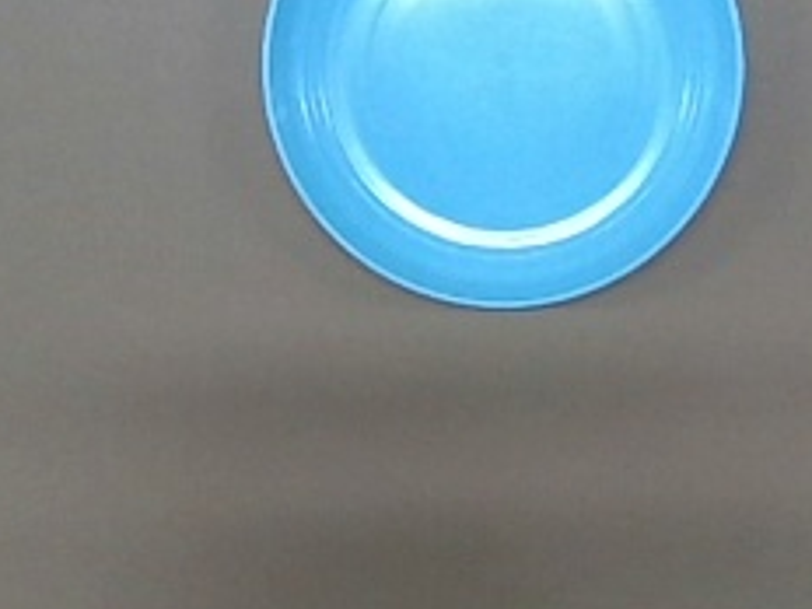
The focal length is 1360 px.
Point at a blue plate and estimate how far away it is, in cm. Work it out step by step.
Pixel: (502, 33)
Edge pixels: (264, 66), (743, 66)
Size in the image = 743 - 264 = 479 px
True size ≈ 19.7 cm
Distance from the camera = focal length × true size / size in the image = 1360 × 19.7 / 479 = 55.9 cm
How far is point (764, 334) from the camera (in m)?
0.592
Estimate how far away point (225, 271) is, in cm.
59.4
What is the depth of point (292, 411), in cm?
60.0
